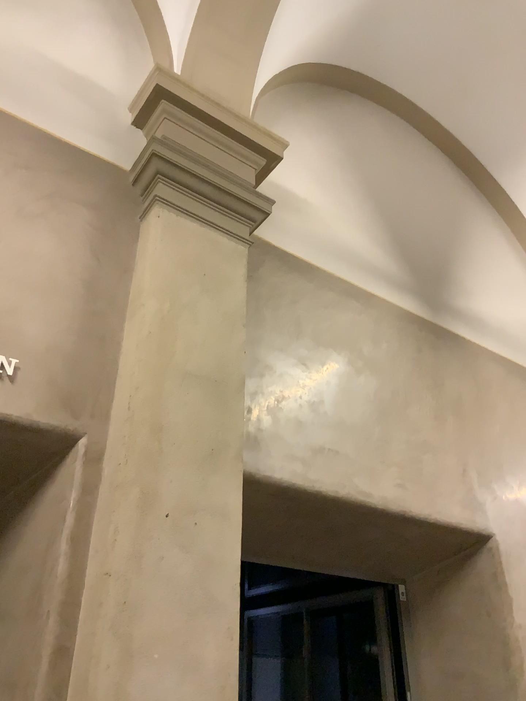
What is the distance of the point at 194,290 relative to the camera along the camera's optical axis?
2723mm

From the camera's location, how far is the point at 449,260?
15.9ft

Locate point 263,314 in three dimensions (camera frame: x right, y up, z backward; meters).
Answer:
(0.01, 0.16, -3.20)

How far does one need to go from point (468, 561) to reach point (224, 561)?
1990 mm

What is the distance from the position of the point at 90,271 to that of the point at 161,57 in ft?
5.72

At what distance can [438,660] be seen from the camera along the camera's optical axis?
341cm

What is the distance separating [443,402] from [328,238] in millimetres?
1326

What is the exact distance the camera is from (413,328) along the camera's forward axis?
13.2 feet

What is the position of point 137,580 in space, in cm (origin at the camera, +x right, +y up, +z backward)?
(-42, -80, -196)

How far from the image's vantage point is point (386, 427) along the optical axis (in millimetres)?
3387

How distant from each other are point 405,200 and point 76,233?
3.00 metres

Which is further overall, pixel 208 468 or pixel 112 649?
pixel 208 468

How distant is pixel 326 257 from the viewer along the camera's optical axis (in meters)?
3.79

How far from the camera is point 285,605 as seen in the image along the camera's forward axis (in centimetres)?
431

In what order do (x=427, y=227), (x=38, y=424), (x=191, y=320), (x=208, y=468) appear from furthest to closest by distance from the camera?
(x=427, y=227) → (x=191, y=320) → (x=208, y=468) → (x=38, y=424)

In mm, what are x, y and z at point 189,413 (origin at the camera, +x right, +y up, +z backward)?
(-299, -288, -2396)

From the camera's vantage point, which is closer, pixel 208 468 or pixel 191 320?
pixel 208 468

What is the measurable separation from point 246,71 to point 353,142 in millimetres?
1379

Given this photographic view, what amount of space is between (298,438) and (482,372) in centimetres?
197

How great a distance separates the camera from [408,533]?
330 centimetres

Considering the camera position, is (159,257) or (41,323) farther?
(159,257)

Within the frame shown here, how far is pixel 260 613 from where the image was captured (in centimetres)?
445

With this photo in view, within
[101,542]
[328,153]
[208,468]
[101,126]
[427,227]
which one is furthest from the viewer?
[427,227]
